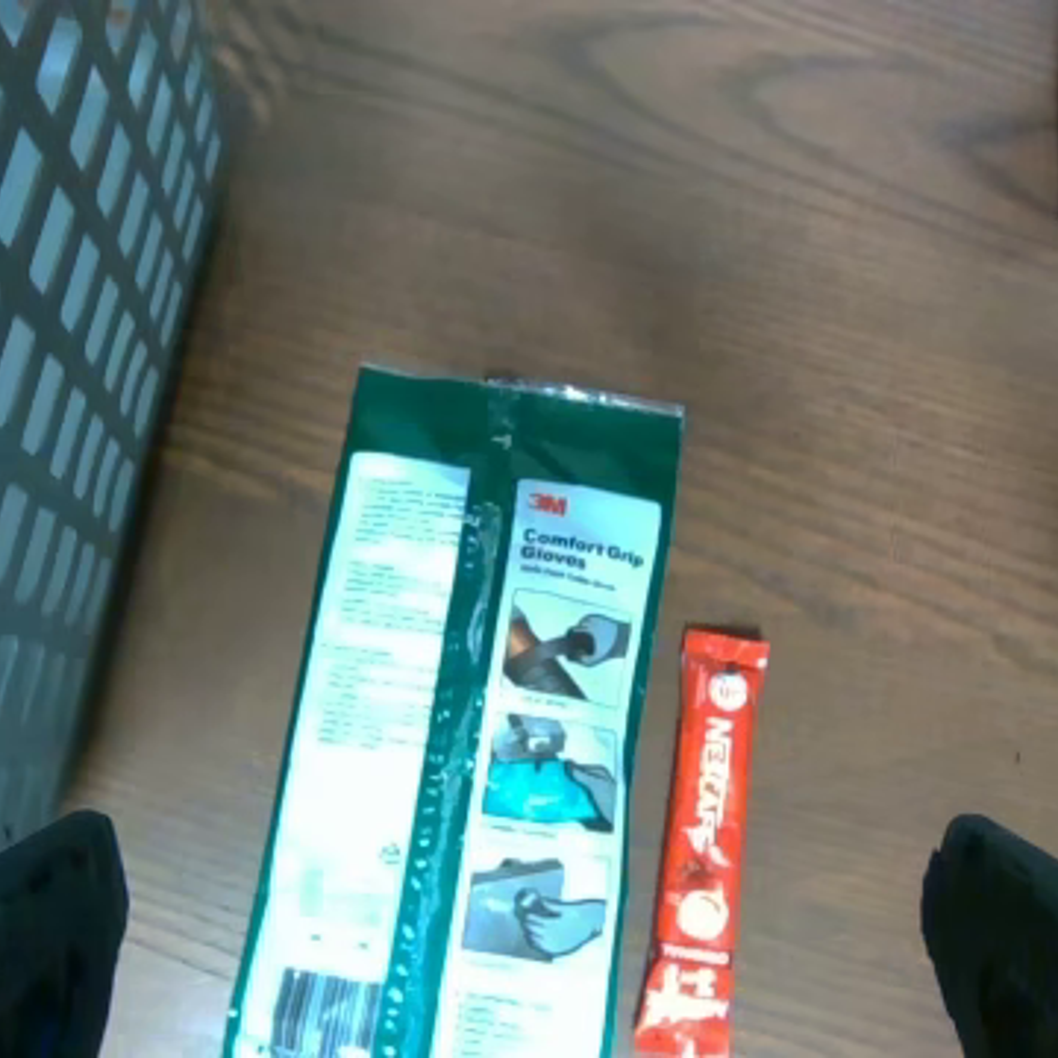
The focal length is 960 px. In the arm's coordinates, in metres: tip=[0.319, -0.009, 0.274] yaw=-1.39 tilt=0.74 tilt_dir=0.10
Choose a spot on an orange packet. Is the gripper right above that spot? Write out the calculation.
Orange packet: at (665, 1018)
Where the gripper would land: (457, 817)
Error right in the picture: about 0.078 m
Error up in the picture: about -0.069 m
Picture right, in the arm's axes = (cos(yaw), sin(yaw)) = (cos(-1.39), sin(-1.39)) = (0.180, -0.984)
Picture up, in the arm's axes = (-sin(yaw), cos(yaw)) = (0.984, 0.180)
Move = error right * picture right + error up * picture up = 0.078 * (0.180, -0.984) + (-0.069) * (0.984, 0.180) = (-0.054, -0.089) m
Goal = tip + move = (0.319, -0.009) + (-0.054, -0.089) = (0.265, -0.098) m
Distance to move = sqrt((-0.054)^2 + (-0.089)^2) = 0.104 m
Lined up (within 0.02 m)? 0.104 >= 0.02, so no
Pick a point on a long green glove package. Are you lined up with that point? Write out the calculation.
Long green glove package: at (436, 912)
Where the gripper would land: (457, 817)
Error right in the picture: about -0.007 m
Error up in the picture: about -0.032 m
Picture right, in the arm's axes = (cos(yaw), sin(yaw)) = (cos(-1.39), sin(-1.39)) = (0.180, -0.984)
Picture up, in the arm's axes = (-sin(yaw), cos(yaw)) = (0.984, 0.180)
Move = error right * picture right + error up * picture up = -0.007 * (0.180, -0.984) + (-0.032) * (0.984, 0.180) = (-0.033, 0.001) m
Goal = tip + move = (0.319, -0.009) + (-0.033, 0.001) = (0.286, -0.008) m
Distance to move = sqrt((-0.033)^2 + 0.001^2) = 0.033 m
Lined up (within 0.02 m)? 0.033 >= 0.02, so no
